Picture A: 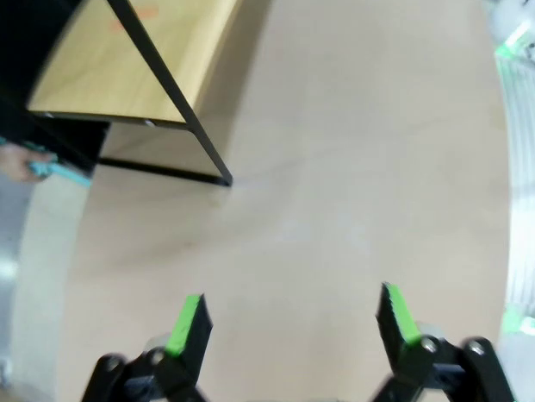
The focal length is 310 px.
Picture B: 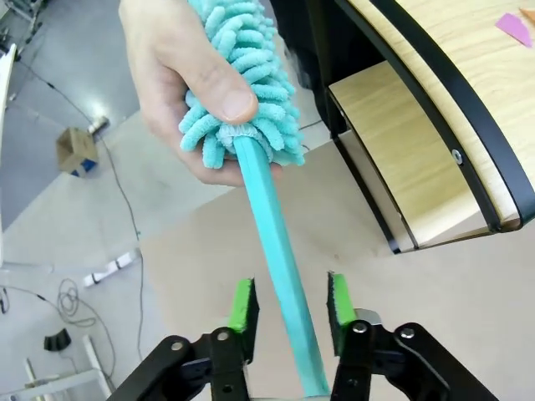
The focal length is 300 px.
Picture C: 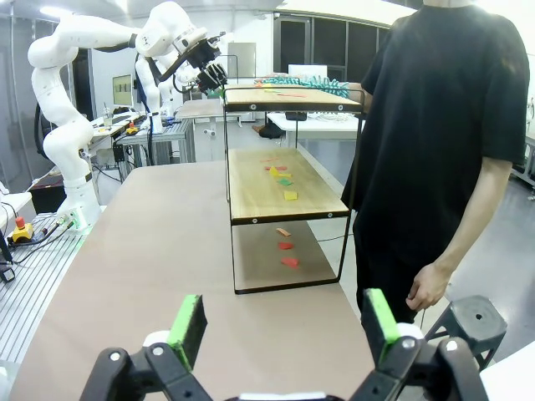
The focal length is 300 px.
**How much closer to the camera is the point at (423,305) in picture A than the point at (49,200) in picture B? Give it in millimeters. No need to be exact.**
1508

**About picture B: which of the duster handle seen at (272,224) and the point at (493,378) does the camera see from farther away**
point at (493,378)

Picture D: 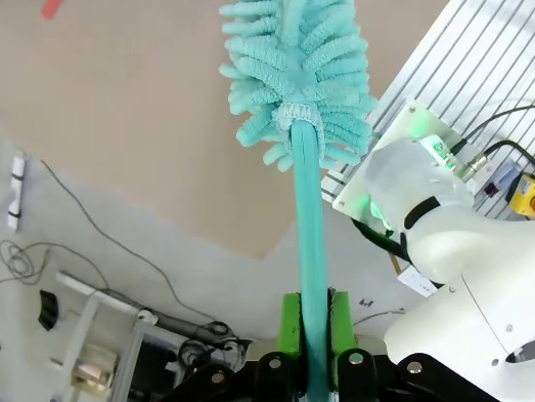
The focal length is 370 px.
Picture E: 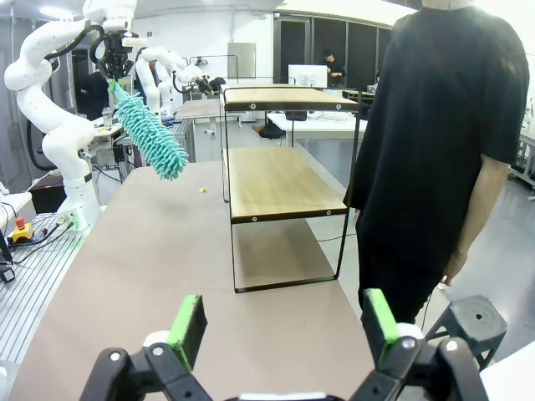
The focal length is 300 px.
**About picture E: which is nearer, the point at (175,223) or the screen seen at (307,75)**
point at (175,223)

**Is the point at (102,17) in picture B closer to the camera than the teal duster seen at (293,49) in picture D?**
No

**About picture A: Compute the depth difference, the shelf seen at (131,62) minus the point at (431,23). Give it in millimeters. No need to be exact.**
-185

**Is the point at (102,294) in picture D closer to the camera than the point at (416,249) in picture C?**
No

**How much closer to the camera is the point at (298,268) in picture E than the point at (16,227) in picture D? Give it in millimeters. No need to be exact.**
1017

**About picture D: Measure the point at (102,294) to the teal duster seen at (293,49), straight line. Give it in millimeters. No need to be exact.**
1968

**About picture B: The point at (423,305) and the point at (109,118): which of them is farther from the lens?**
point at (109,118)

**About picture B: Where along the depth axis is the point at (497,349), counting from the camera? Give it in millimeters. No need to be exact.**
357

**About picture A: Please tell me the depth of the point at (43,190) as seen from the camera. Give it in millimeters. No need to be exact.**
1435

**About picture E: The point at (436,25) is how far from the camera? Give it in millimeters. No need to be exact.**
450

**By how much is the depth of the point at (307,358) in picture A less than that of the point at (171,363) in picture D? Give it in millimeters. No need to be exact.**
1416

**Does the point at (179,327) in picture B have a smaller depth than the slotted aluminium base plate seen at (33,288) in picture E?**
Yes

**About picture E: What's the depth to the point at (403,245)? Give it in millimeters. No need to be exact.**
630

